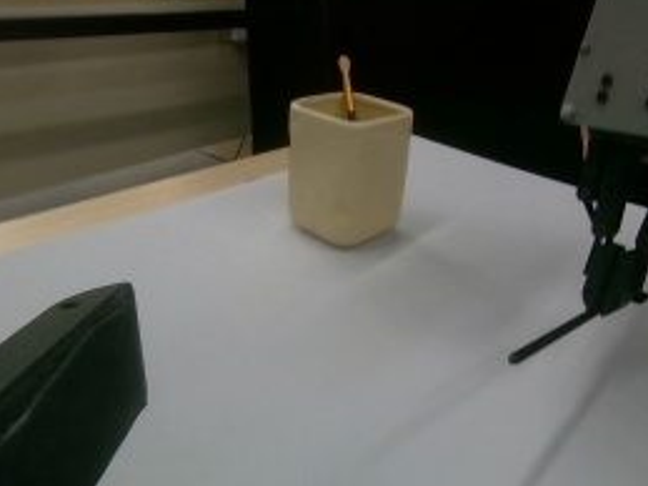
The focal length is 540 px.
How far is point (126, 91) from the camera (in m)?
1.530
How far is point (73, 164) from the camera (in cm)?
150.4
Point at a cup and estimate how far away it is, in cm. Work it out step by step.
Position in the image: (346, 171)
Edges: (344, 246), (351, 121)
Apparent span = sqrt((351 - 344)^2 + (246 - 121)^2) = 125 px
True span ≈ 10.4 cm
Depth = focal length * true span / apparent span = 540 * 10.4 / 125 = 44.9 cm
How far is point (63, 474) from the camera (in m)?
0.068
